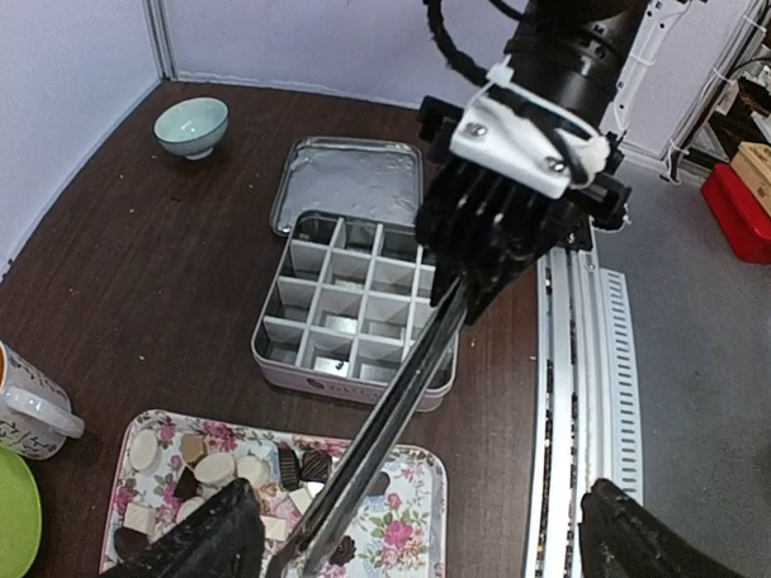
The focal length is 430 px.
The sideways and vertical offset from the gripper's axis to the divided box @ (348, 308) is 7.4 cm left and 10.9 cm down.
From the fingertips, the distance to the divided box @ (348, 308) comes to 34.2 cm.
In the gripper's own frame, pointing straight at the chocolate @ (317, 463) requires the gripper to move down.
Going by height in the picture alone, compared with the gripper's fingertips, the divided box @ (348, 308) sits higher.
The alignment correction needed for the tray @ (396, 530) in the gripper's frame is 2.1 cm left and 24.0 cm down.
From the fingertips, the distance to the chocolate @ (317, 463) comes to 27.7 cm.
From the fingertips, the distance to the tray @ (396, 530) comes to 28.3 cm.
